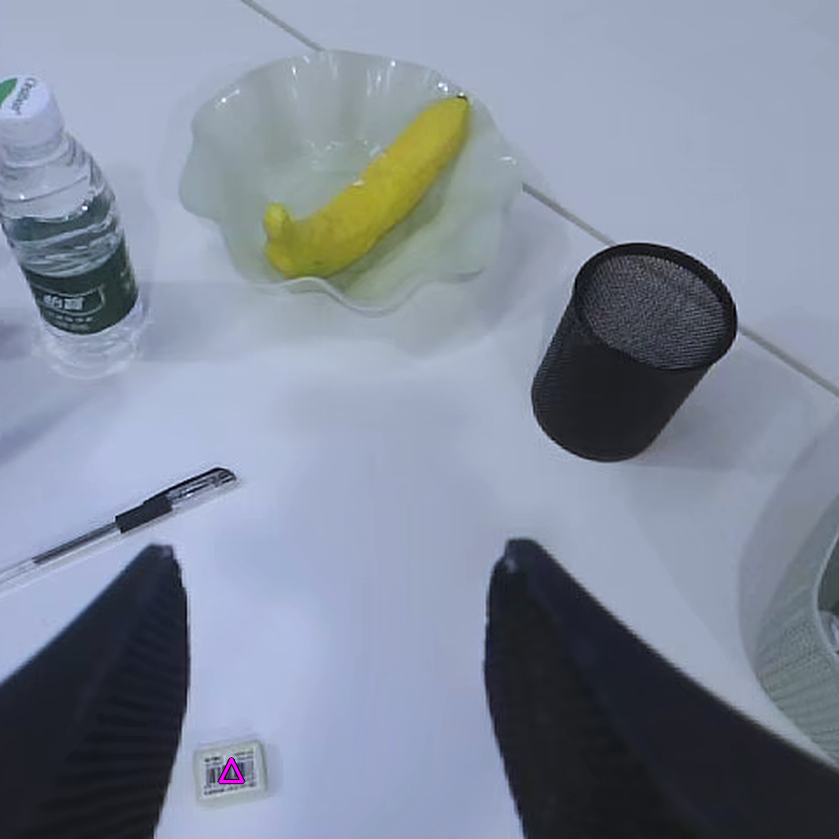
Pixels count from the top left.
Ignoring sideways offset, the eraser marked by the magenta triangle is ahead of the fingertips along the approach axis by 0.195 m.
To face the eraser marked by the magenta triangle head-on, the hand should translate 0.045 m left and 0.258 m down.
